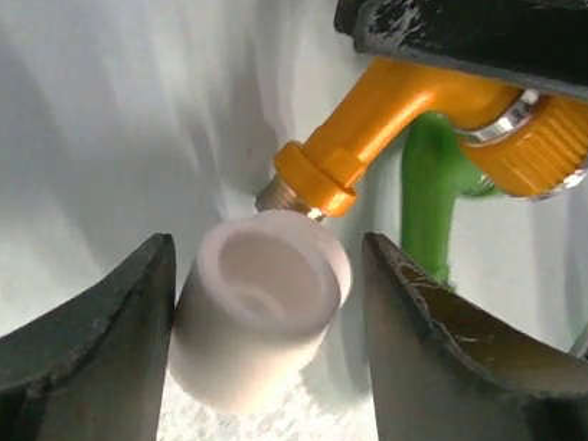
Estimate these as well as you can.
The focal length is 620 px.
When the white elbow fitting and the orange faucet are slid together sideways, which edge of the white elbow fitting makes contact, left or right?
right

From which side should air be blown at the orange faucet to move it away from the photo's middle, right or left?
left

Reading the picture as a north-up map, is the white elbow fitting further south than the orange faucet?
yes

